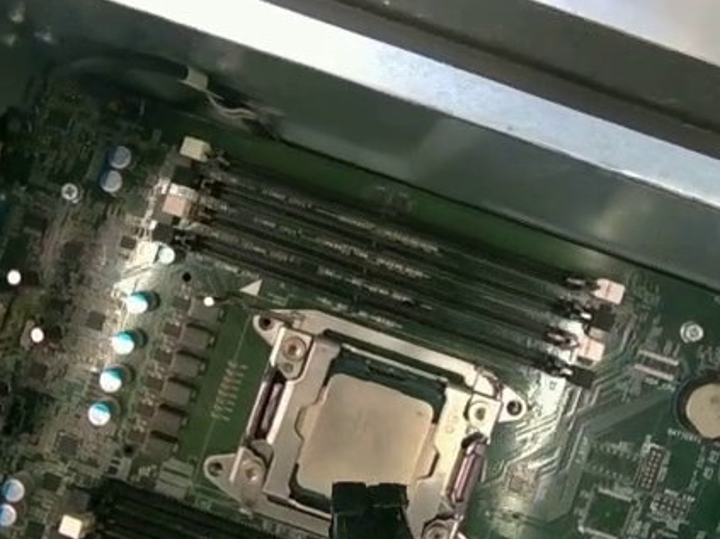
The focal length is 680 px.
The actual distance between pixel column 70, row 267 and pixel column 717, row 43 is close to 26.4 cm.
Of pixel column 106, row 21 and pixel column 70, row 267, the camera is closer to pixel column 106, row 21.
From where the picture was taken, pixel column 261, row 488 is about 24.1 cm away.
Pixel column 336, row 356 has a depth from the camera of 23.8 cm.
